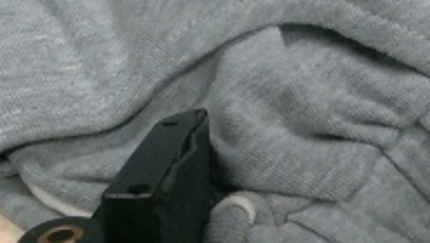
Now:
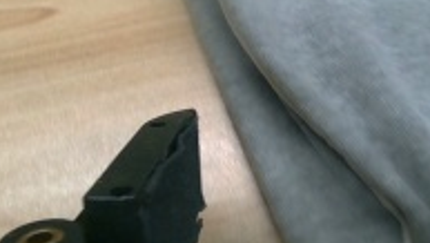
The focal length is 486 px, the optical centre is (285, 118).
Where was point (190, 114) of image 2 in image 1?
on the gripper
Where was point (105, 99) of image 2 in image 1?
out of view
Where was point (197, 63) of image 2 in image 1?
out of view
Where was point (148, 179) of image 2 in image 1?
on the gripper
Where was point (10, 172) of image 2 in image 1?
out of view
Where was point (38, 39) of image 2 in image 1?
out of view
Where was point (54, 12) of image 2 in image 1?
out of view
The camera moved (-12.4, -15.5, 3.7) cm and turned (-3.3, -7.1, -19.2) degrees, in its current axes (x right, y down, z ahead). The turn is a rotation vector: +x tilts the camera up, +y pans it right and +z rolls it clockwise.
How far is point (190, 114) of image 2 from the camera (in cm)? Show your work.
Match in image 1: it moves with the camera, so can't triangulate
Estimated depth: about 9.6 cm
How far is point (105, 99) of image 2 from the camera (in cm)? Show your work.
Match in image 1: out of view, so can't triangulate
Estimated depth: about 13.2 cm
